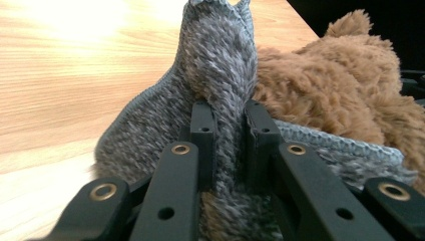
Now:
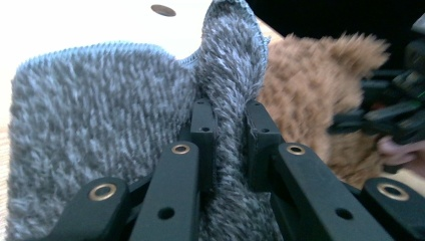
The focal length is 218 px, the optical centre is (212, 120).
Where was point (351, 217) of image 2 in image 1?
on the gripper
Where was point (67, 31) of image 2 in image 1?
out of view
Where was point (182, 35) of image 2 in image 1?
out of view
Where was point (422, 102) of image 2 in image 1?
out of view
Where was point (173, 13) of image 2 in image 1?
out of view
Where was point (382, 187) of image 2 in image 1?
on the gripper
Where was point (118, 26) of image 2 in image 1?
out of view
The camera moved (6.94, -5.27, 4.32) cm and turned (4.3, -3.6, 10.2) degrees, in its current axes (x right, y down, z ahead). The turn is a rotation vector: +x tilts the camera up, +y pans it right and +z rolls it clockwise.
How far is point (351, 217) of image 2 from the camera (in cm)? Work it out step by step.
Same point in image 1: it moves with the camera, so can't triangulate
Estimated depth ≈ 4.9 cm
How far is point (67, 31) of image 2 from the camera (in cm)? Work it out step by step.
Same point in image 1: out of view, so can't triangulate
Estimated depth ≈ 28.8 cm
